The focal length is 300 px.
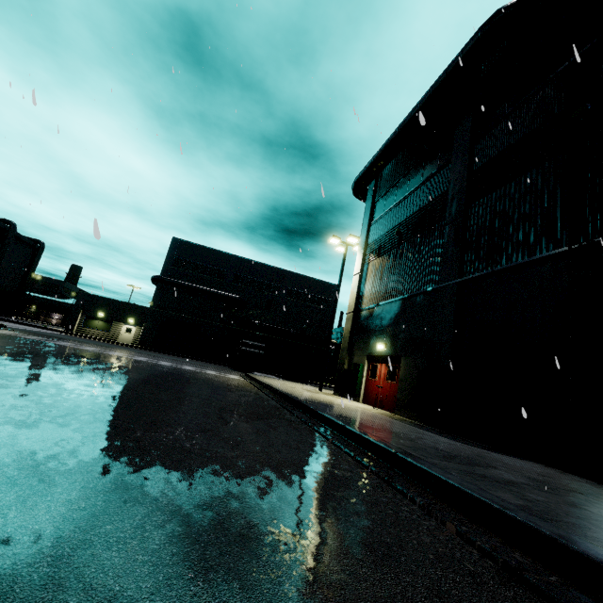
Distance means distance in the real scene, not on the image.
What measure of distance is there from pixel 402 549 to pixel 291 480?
126 centimetres

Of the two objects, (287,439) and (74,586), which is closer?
(74,586)

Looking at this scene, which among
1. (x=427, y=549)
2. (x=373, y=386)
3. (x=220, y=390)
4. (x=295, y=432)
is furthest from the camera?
(x=373, y=386)

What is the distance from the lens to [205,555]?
5.64ft

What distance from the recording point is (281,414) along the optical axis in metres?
7.68

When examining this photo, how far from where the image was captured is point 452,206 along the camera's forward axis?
11.6m

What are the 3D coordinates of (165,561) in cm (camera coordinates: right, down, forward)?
(-73, 138, 161)

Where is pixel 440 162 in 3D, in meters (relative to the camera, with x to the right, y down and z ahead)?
(6.36, -6.36, 13.80)

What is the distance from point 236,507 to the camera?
2.35 m

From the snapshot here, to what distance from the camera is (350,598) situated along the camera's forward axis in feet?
5.29

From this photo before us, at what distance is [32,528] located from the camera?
165 cm

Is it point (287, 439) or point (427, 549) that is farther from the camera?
point (287, 439)

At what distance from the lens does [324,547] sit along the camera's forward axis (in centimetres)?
204

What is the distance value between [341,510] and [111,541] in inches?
72.0

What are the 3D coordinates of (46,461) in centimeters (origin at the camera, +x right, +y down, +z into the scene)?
(-208, 130, 246)

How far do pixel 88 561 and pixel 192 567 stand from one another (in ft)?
1.67

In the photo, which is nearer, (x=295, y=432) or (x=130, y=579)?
(x=130, y=579)

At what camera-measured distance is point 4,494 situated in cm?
190

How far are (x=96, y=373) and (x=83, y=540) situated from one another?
7.69 m

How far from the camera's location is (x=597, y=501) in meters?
3.95

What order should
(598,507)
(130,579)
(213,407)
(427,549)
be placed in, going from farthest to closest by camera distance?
(213,407), (598,507), (427,549), (130,579)

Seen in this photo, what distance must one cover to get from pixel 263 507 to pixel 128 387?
18.7ft

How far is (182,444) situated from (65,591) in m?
2.40
